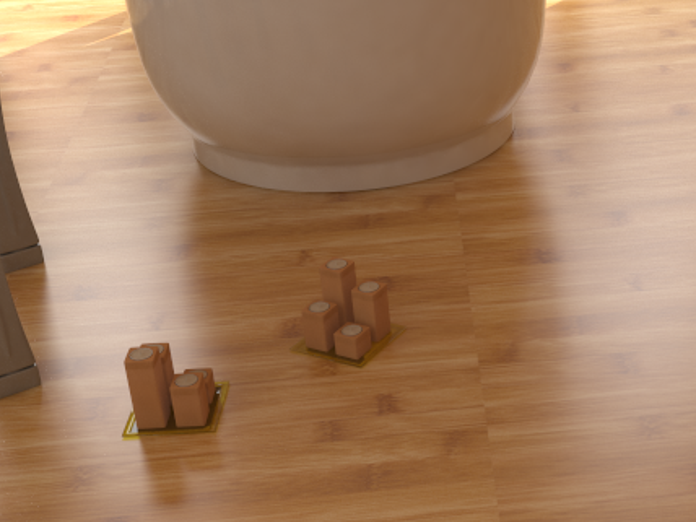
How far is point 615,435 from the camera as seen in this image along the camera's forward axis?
83.0 inches

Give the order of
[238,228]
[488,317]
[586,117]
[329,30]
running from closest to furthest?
[488,317] → [329,30] → [238,228] → [586,117]

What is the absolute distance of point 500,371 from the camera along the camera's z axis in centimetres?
229

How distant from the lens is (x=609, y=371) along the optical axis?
2261mm

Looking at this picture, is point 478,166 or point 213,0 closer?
point 213,0

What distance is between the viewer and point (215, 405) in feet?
7.52

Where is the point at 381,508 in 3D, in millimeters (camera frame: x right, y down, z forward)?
(47, 344, 2015)

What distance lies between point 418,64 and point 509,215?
34 cm

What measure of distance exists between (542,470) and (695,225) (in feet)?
2.69

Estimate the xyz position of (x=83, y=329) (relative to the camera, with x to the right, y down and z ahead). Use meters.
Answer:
(-0.45, 0.12, 2.55)

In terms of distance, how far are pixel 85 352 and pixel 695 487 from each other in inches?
41.7

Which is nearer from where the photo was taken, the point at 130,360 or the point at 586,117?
the point at 130,360

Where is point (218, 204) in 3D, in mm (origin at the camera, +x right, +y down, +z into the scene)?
(-255, -114, 2952)

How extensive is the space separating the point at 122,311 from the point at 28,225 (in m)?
0.29

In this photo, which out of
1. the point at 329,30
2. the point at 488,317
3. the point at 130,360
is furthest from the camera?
the point at 329,30

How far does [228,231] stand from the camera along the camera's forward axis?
2.84 meters

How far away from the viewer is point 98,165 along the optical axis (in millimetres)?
3180

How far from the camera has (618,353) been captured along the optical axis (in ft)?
7.57

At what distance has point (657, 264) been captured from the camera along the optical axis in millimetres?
2557

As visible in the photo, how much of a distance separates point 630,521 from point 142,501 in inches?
27.1

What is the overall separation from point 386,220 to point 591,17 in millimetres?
1260

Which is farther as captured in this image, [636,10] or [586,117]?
[636,10]

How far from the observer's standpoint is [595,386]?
7.31 ft
